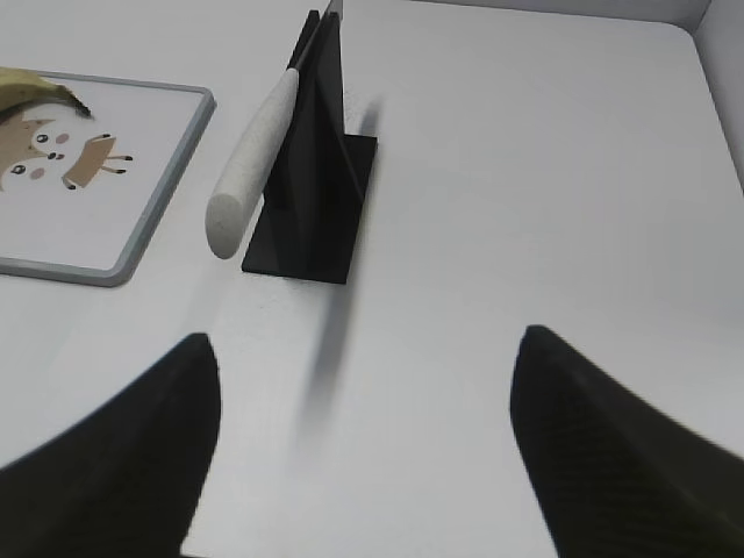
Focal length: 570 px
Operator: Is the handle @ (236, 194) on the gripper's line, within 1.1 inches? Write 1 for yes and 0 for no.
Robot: 0
